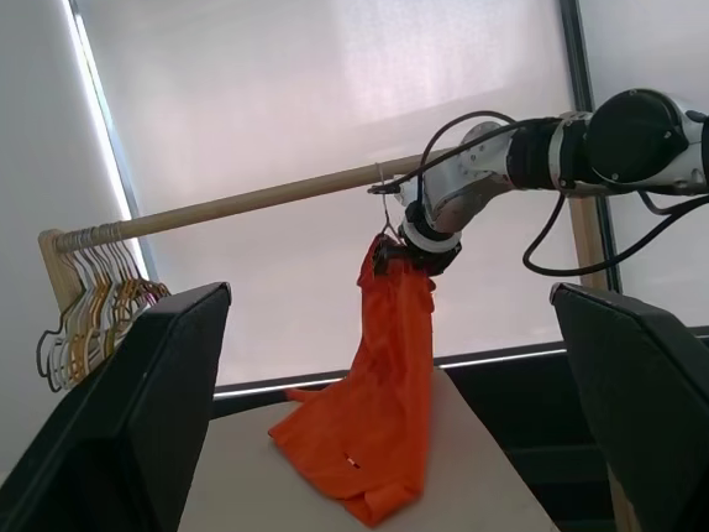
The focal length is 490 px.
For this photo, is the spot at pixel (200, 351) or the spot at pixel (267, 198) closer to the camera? the spot at pixel (200, 351)
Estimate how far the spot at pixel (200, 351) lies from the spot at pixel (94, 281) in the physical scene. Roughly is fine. 72 cm
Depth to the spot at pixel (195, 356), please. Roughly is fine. 8 cm
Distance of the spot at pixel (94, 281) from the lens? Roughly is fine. 71 cm
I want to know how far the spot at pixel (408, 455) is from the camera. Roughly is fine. 49 cm
